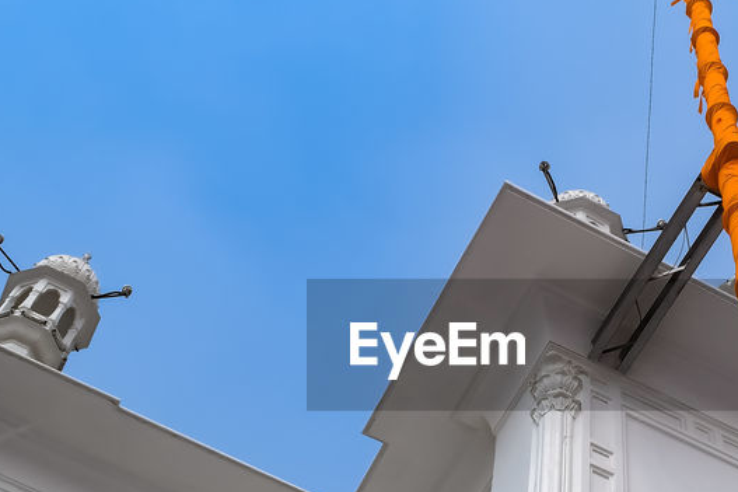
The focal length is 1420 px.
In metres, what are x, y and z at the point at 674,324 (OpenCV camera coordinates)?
(3.00, 0.76, 13.75)

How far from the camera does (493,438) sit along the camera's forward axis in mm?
14028

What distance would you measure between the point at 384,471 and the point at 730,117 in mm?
5946

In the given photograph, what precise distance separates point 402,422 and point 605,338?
94.6 inches

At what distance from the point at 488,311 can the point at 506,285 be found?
0.35 meters

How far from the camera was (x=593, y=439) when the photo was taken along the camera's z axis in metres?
12.3

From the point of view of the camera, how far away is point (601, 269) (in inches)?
531

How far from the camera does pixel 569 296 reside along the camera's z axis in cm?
1365

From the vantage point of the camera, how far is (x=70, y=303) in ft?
63.4

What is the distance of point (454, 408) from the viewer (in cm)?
1414

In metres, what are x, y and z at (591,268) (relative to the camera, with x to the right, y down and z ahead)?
(2.13, 0.21, 13.47)

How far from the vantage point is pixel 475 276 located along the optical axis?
535 inches

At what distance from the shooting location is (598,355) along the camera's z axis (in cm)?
1321

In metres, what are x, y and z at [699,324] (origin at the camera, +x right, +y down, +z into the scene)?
(3.25, 0.76, 13.72)

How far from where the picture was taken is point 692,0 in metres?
12.1

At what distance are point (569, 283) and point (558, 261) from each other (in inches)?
11.2
